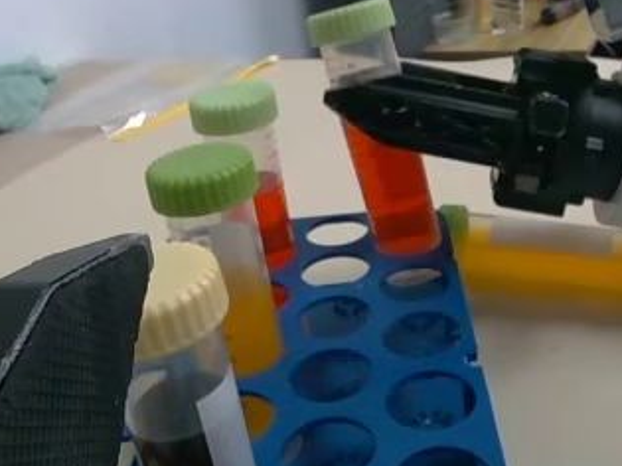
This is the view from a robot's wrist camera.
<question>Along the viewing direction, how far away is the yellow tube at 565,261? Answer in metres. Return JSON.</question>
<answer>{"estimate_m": 0.344}</answer>
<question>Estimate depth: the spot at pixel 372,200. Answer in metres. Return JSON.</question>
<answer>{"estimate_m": 0.313}</answer>
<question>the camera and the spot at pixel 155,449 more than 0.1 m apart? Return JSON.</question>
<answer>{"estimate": true}</answer>
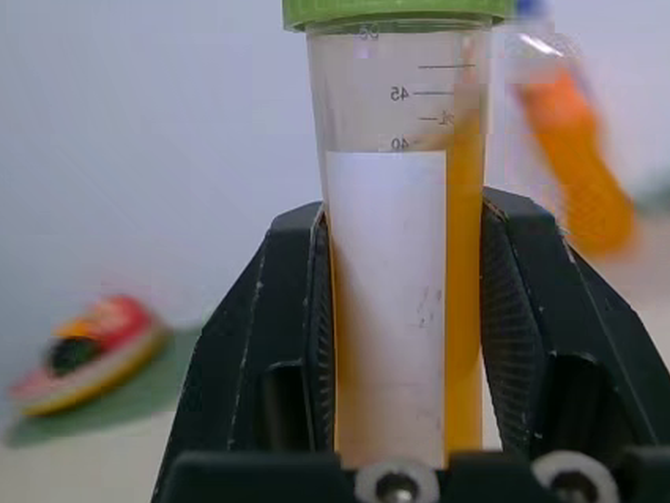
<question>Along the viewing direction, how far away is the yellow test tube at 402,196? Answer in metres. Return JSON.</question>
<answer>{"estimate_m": 0.082}</answer>
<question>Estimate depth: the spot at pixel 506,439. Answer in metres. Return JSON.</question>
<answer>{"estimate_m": 0.080}</answer>
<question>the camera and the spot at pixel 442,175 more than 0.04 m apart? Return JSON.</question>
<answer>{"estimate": true}</answer>
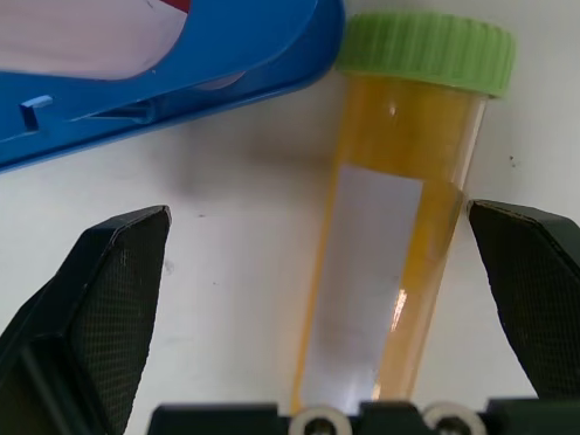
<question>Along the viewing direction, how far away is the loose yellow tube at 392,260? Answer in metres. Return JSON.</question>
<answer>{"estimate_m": 0.099}</answer>
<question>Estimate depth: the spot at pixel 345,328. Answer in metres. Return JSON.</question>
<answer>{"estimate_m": 0.105}</answer>
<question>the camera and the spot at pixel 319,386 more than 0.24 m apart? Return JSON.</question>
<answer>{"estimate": false}</answer>
